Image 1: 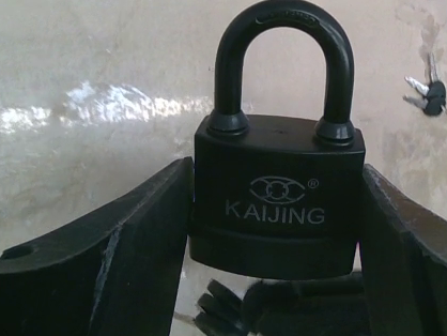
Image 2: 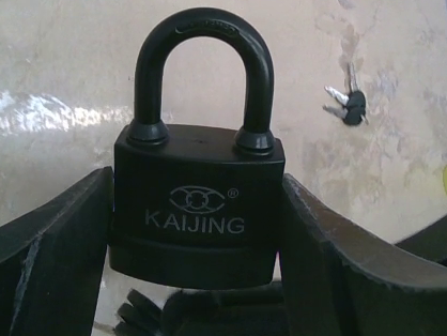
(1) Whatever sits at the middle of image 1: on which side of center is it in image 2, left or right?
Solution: left
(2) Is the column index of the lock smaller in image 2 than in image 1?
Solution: yes
